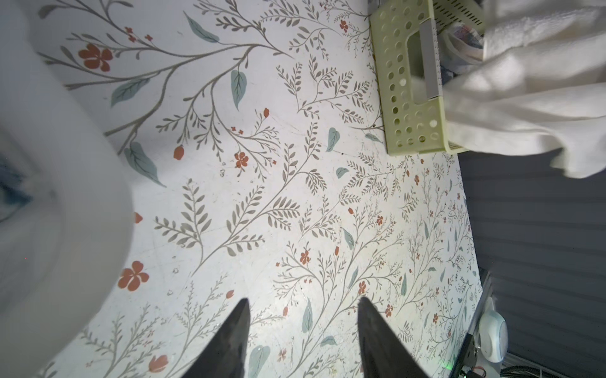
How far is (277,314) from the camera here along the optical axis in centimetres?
20.4

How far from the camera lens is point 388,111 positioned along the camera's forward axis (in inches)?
12.12

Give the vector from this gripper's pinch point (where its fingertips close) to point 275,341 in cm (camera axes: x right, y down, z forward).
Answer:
(-2.6, 8.4, 10.7)

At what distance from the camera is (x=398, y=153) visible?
1.013ft

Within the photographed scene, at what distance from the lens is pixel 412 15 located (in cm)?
25.4

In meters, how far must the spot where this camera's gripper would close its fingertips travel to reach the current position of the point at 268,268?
0.112

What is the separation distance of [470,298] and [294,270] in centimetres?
53.3

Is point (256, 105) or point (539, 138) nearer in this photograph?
point (256, 105)

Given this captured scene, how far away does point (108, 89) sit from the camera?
13.6 centimetres

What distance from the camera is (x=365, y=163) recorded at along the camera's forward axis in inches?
11.49

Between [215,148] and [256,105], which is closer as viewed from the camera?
[215,148]

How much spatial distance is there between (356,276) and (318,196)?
11.4cm

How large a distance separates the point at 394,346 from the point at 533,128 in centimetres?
30.5

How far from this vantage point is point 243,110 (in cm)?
19.0

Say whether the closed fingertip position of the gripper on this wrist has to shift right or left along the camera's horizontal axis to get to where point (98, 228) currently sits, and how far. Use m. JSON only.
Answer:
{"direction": "left", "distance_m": 0.053}

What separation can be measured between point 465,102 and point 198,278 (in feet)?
1.164

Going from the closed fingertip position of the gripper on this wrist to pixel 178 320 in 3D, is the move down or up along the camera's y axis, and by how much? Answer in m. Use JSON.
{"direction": "down", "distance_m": 0.038}

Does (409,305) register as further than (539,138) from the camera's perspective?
Yes

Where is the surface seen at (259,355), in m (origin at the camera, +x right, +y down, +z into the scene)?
(-0.040, 0.140, 0.191)

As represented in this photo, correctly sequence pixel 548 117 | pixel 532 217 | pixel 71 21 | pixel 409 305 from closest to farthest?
1. pixel 71 21
2. pixel 548 117
3. pixel 409 305
4. pixel 532 217

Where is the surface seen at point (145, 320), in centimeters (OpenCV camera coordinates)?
(-10.7, 8.3, 14.4)

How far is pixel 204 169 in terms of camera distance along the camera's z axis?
0.169 meters

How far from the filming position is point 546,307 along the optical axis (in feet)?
1.800

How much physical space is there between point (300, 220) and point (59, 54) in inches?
7.88

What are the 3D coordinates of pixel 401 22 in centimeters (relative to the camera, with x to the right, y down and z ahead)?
(12.4, -19.5, 26.6)

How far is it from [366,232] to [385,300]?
0.103 metres

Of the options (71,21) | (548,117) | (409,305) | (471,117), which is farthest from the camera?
(409,305)
